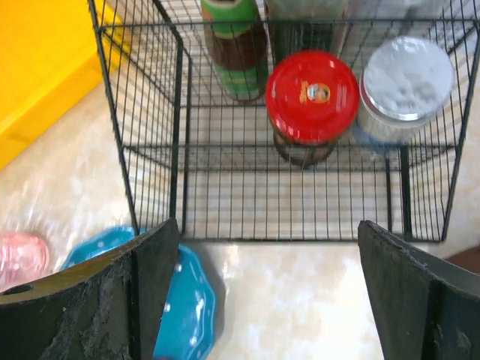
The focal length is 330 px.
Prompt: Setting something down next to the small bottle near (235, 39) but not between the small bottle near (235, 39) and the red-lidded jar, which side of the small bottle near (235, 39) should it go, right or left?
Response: Left

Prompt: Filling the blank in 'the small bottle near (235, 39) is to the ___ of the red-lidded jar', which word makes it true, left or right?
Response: Left

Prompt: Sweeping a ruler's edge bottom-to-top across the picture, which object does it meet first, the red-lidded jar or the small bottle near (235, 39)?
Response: The red-lidded jar

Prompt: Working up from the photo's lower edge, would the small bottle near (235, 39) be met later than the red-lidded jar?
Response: Yes

